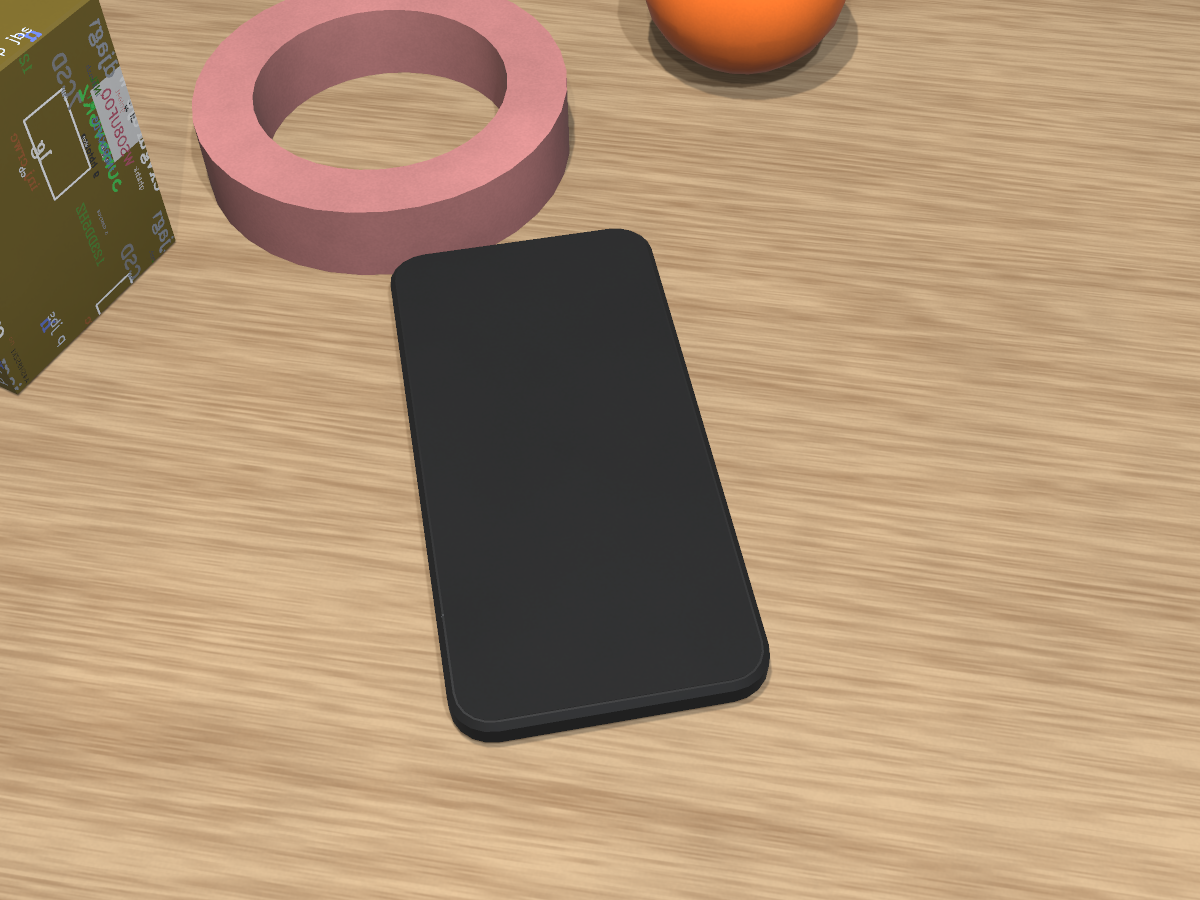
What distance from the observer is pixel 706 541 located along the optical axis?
0.365m

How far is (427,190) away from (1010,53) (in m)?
0.205

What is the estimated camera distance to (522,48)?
0.462 meters

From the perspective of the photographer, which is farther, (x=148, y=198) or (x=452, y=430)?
(x=148, y=198)

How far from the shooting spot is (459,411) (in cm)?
39.2

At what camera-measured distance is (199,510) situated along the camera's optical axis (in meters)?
0.384

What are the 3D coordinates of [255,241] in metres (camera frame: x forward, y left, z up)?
(0.443, 0.101, 0.061)

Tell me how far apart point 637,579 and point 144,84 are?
0.255 m

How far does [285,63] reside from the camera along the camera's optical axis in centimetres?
47.0

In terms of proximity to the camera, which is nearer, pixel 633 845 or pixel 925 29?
pixel 633 845

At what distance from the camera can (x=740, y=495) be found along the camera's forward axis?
1.259 ft

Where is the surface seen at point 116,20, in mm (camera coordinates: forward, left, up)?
(515, 165, 146)

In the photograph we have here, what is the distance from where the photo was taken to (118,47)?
1.659ft

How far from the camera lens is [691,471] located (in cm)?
37.8

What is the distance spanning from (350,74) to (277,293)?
98 millimetres

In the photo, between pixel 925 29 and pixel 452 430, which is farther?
pixel 925 29

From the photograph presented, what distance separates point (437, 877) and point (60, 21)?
22.5cm

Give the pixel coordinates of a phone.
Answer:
(568,491)
